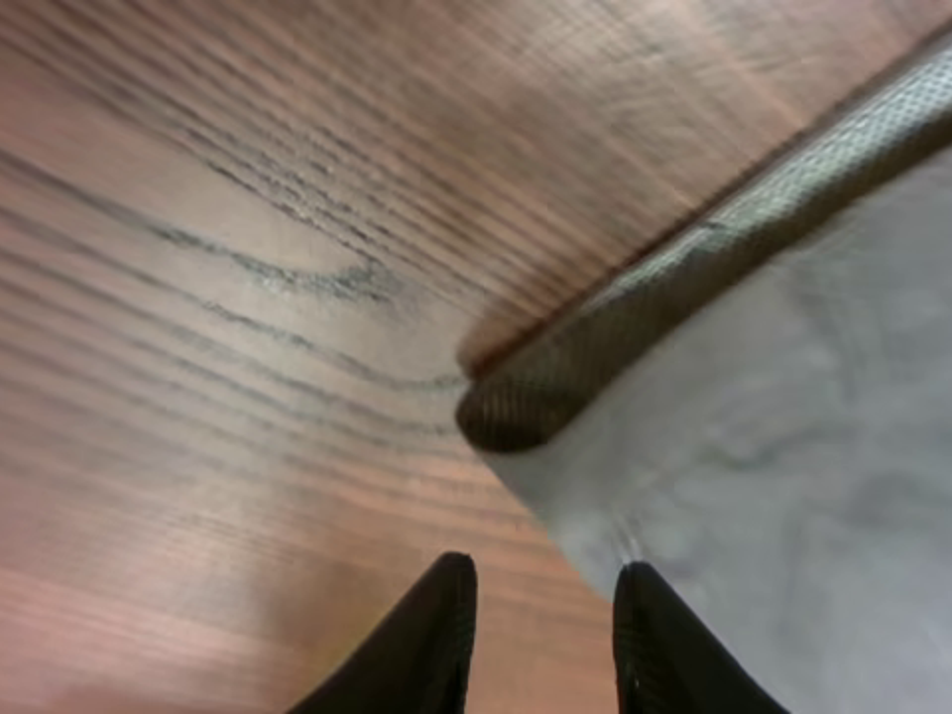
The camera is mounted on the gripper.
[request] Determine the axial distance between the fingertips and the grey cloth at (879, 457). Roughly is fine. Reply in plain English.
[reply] Along the tool axis, the grey cloth at (879, 457) sits beyond the tool tip by 7 cm.
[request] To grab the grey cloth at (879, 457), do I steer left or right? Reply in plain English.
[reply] The side of the gripper that the grey cloth at (879, 457) is on is the right.
